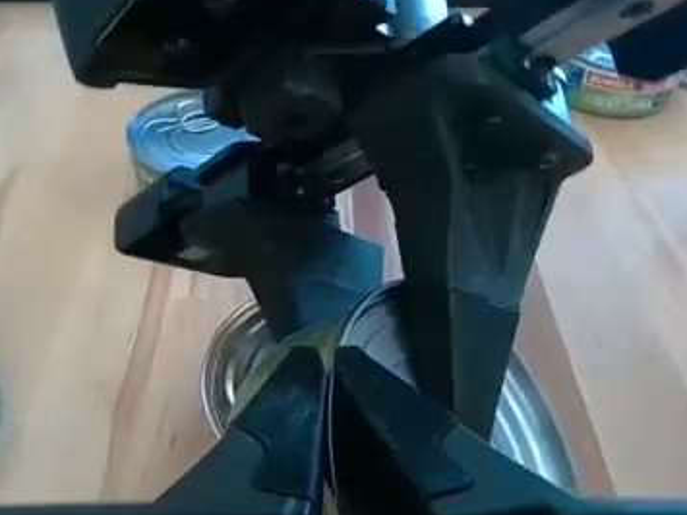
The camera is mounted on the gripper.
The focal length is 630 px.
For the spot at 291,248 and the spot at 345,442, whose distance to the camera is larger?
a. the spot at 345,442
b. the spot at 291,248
b.
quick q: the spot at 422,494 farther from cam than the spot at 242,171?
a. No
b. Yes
a.
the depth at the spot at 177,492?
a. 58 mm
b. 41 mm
a.
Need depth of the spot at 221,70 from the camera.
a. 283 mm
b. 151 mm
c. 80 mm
b.
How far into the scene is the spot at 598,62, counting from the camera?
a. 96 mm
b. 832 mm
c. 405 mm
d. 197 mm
c.
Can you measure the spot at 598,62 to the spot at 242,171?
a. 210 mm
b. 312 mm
b.
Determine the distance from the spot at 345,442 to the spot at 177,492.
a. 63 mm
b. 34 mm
b.
